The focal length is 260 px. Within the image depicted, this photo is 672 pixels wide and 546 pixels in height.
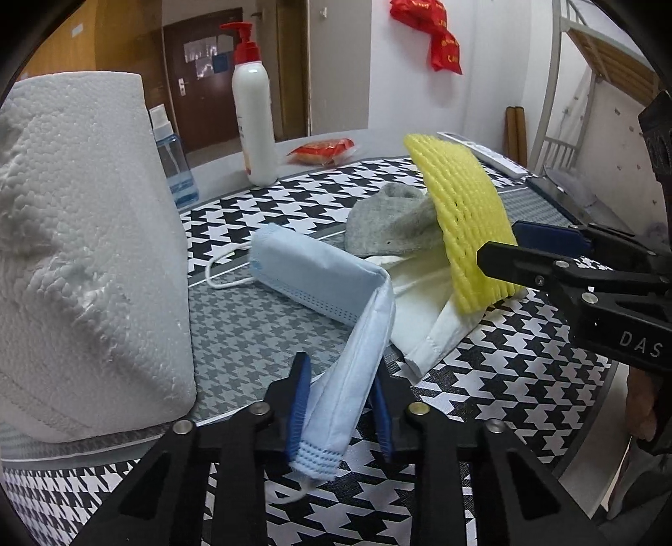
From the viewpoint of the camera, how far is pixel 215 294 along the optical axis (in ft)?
0.540

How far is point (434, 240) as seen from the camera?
15.8 cm

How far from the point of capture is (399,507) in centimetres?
8.3

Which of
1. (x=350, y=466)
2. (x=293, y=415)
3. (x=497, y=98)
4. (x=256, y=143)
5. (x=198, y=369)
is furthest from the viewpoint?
(x=497, y=98)

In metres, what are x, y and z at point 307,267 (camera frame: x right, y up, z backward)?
(-0.016, 0.013, -0.137)

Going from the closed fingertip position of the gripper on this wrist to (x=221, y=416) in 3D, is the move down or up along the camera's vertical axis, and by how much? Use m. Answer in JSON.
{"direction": "down", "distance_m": 0.029}

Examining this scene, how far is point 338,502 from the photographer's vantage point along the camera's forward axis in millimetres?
86

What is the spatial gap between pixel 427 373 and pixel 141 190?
0.187 meters

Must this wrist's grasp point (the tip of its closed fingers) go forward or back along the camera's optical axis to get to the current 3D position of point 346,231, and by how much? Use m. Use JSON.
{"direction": "forward", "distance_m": 0.053}

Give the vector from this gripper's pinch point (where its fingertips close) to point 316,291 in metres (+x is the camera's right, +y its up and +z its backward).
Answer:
(-0.011, 0.035, -0.012)

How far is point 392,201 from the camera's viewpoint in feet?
0.637

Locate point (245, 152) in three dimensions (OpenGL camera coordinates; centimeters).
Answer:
(-10.0, 15.0, -23.7)

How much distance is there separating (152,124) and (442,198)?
28.6 cm

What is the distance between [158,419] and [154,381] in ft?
0.126

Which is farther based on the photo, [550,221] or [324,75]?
[324,75]

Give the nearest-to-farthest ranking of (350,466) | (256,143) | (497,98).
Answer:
(350,466), (256,143), (497,98)

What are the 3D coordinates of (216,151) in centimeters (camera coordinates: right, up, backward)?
(-148.2, 171.5, -257.6)

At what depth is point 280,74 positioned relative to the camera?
70.45 inches

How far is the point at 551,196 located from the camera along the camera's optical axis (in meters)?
0.270

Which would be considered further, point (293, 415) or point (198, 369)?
point (198, 369)

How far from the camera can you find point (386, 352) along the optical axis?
0.450 ft

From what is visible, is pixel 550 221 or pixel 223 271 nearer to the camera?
pixel 223 271

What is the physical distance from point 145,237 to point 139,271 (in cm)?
2.6

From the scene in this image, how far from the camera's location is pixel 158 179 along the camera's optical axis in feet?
0.450

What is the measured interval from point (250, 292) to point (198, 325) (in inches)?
1.66

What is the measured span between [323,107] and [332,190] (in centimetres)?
165.7

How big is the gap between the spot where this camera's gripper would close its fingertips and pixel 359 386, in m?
0.046
